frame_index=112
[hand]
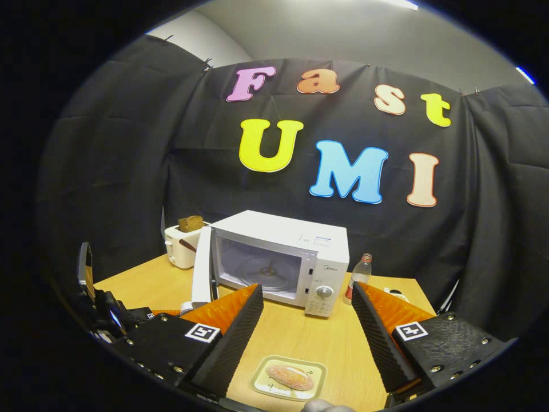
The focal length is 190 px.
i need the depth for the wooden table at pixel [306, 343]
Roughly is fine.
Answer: 344 millimetres.
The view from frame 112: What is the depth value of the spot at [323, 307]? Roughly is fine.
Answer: 423 millimetres.
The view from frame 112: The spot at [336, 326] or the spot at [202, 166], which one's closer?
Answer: The spot at [336, 326].
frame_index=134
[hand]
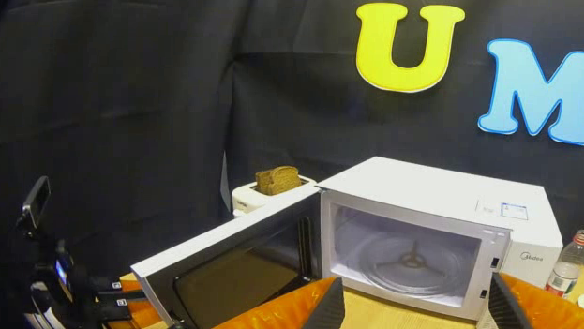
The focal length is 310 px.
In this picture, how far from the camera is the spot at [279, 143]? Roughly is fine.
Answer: 1066 millimetres.
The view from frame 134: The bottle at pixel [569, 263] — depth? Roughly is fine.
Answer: 328 millimetres.
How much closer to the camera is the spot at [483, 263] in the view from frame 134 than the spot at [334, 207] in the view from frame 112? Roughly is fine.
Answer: 447 millimetres.
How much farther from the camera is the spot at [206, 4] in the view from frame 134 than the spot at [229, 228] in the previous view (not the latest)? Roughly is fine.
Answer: 546 millimetres.
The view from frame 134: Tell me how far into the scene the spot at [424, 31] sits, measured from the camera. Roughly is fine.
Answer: 729 millimetres.
